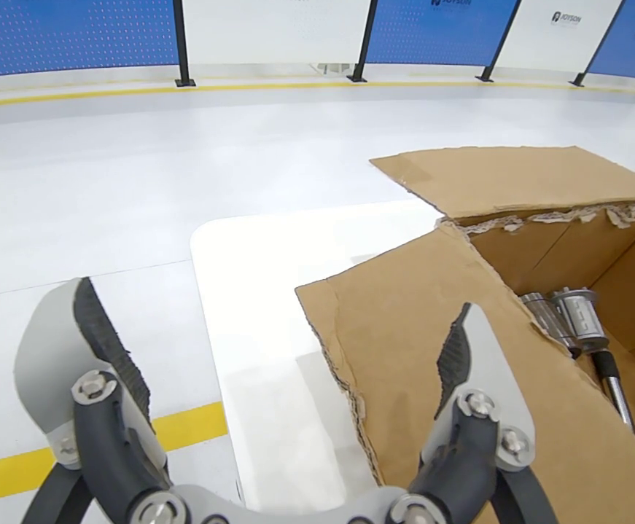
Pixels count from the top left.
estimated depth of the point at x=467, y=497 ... 0.07 m
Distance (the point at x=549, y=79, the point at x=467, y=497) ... 5.39 m
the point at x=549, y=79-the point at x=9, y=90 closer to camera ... the point at x=9, y=90
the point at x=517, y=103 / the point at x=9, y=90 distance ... 4.05 m
